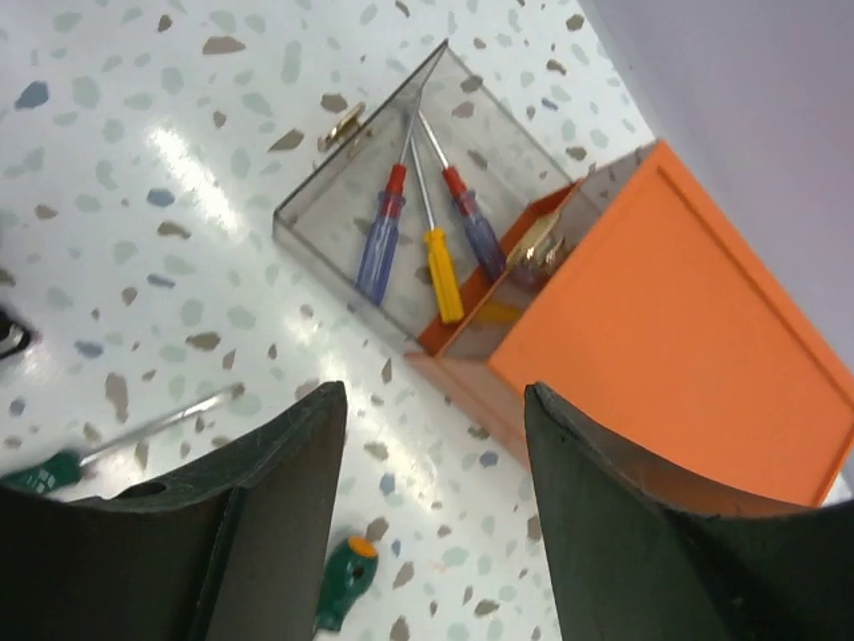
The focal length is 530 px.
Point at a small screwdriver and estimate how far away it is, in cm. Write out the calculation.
Pixel: (446, 287)
Edges: (411, 140), (454, 320)
Size in pixels = √((454 − 411)² + (320 − 140)²) = 185 px
Real size ≈ 14.0 cm
Depth = focal length × real size / size in pixels = 530 × 14.0 / 185 = 40.1 cm
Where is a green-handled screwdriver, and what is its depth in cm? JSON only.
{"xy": [63, 468], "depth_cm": 29.4}
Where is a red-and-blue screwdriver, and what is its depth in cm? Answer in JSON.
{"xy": [378, 257], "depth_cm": 36.2}
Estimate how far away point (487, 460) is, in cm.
40.7
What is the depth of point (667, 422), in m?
0.28
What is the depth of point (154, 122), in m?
0.34
